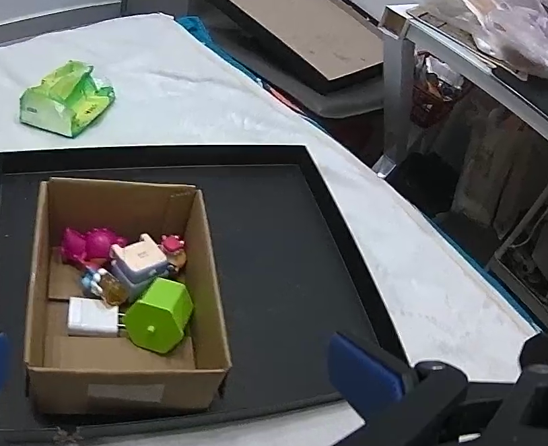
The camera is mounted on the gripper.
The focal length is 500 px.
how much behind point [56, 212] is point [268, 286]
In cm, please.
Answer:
9.9 cm
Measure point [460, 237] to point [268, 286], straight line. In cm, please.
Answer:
63.5 cm
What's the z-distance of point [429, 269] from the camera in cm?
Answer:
65.0 cm
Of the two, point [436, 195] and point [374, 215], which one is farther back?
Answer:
point [436, 195]
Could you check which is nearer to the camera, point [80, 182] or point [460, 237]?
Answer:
point [80, 182]
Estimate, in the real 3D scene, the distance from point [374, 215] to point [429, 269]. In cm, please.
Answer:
10.7 cm
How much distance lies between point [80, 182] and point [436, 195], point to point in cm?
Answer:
86.1 cm
